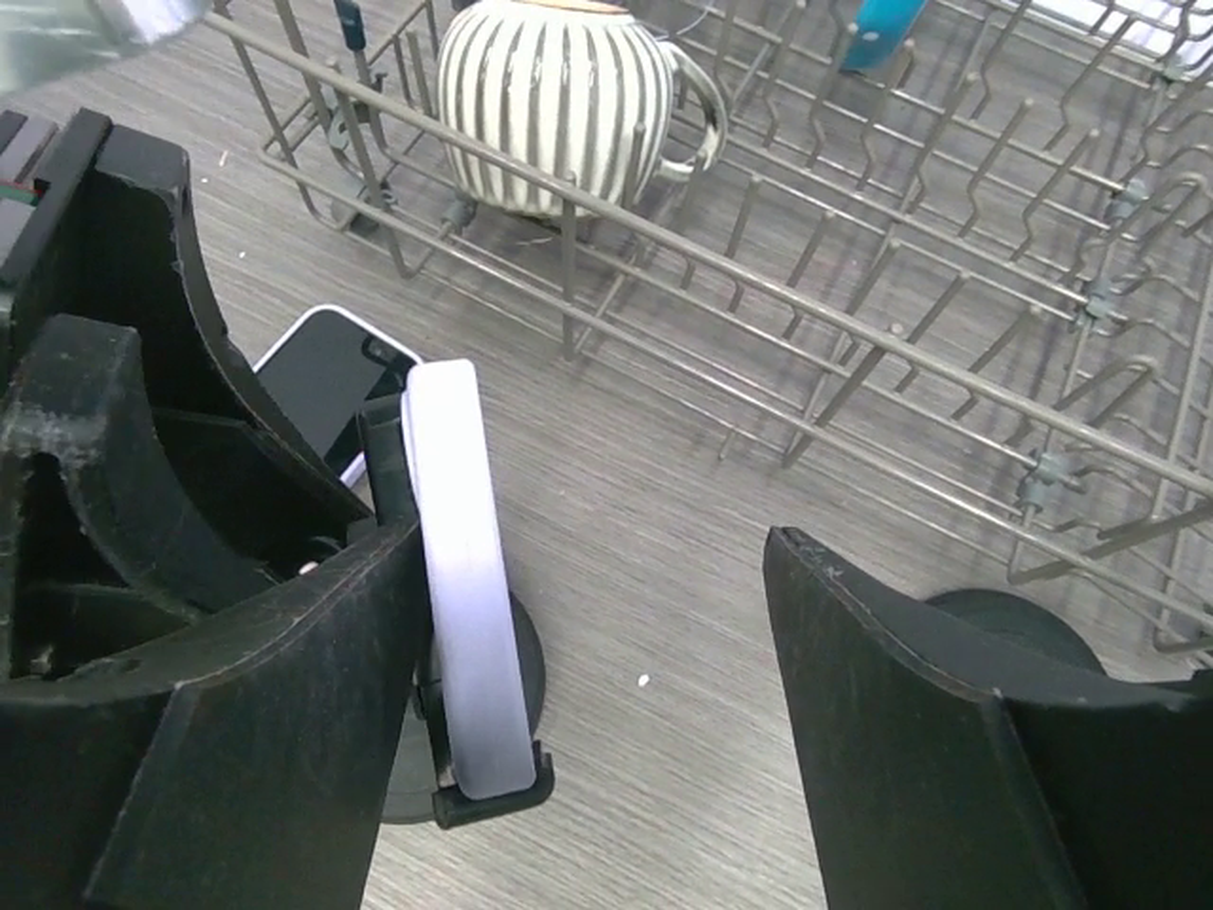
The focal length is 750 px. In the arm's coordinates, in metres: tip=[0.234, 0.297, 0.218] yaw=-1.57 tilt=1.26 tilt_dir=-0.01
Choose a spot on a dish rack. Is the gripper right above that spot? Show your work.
Dish rack: at (954, 332)
Where the gripper would land: (587, 662)
Error right in the image ≈ 0.197 m
Error up in the image ≈ 0.177 m
Image right, in the arm's axes = (cos(yaw), sin(yaw)) = (cos(-1.57), sin(-1.57)) = (0.001, -1.000)
Image up, in the arm's axes = (-sin(yaw), cos(yaw)) = (1.000, 0.001)
Move = error right · image right + error up · image up = 0.197 · (0.001, -1.000) + 0.177 · (1.000, 0.001) = (0.177, -0.197) m
Goal = tip + move = (0.234, 0.297) + (0.177, -0.197) = (0.411, 0.100) m
Length of the move = √(0.177² + (-0.197)²) = 0.265 m
Lined up (within 0.02 m)? 0.265 ≥ 0.02, so no
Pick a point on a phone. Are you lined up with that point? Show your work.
Phone: at (334, 361)
Where the gripper would land: (587, 662)
Error right in the image ≈ -0.128 m
Error up in the image ≈ 0.139 m
Image right, in the arm's axes = (cos(yaw), sin(yaw)) = (cos(-1.57), sin(-1.57)) = (0.001, -1.000)
Image up, in the arm's axes = (-sin(yaw), cos(yaw)) = (1.000, 0.001)
Move = error right · image right + error up · image up = -0.128 · (0.001, -1.000) + 0.139 · (1.000, 0.001) = (0.139, 0.128) m
Goal = tip + move = (0.234, 0.297) + (0.139, 0.128) = (0.373, 0.425) m
Length of the move = √(0.139² + 0.128²) = 0.189 m
Lined up (within 0.02 m)? 0.189 ≥ 0.02, so no
